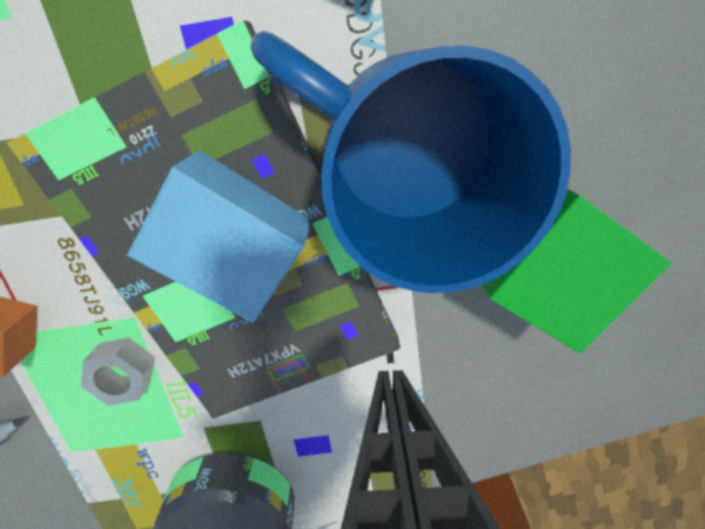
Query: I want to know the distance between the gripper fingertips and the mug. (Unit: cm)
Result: 12.2 cm
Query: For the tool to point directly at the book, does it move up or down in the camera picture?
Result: Up
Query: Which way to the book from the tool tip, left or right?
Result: Left
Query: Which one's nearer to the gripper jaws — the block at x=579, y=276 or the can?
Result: The block
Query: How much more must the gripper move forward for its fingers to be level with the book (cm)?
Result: 10.1 cm
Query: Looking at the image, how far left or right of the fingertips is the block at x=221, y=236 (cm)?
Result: Left 6.1 cm
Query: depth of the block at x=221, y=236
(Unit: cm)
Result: 17.6 cm
